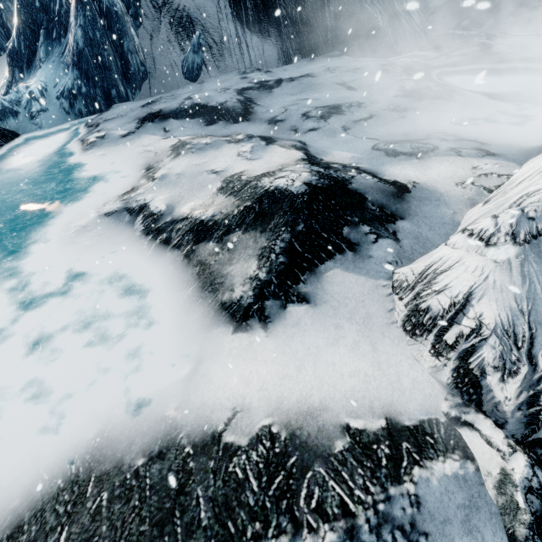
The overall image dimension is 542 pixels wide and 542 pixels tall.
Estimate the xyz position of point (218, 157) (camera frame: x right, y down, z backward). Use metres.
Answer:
(-1.40, -3.06, -7.29)

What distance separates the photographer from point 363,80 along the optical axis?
1209 cm

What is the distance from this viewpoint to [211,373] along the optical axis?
11.4 feet

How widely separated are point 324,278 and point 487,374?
218 centimetres

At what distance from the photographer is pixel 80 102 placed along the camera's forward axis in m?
13.4

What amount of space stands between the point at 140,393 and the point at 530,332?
446 centimetres

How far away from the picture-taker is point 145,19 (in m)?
15.6

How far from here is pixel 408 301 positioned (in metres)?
3.59

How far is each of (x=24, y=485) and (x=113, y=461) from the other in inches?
39.5

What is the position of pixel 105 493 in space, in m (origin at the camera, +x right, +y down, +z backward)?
(-1.53, 2.06, -2.51)

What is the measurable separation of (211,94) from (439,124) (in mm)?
8915

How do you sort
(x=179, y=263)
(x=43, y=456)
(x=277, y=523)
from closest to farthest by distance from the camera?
(x=277, y=523)
(x=43, y=456)
(x=179, y=263)

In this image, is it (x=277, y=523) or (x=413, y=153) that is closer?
(x=277, y=523)

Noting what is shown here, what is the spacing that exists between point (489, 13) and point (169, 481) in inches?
1280

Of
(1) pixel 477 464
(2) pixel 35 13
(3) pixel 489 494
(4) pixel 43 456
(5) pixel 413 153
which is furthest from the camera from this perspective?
(2) pixel 35 13

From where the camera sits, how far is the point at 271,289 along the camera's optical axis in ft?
13.3

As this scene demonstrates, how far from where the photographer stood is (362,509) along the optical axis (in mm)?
2230

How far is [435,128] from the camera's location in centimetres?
830

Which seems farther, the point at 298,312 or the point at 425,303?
the point at 298,312

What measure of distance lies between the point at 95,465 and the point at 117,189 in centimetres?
681

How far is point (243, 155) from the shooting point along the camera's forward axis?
7.05 meters

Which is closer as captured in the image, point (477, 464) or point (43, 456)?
point (477, 464)

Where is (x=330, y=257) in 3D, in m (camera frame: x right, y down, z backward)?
(0.95, -0.22, -4.33)
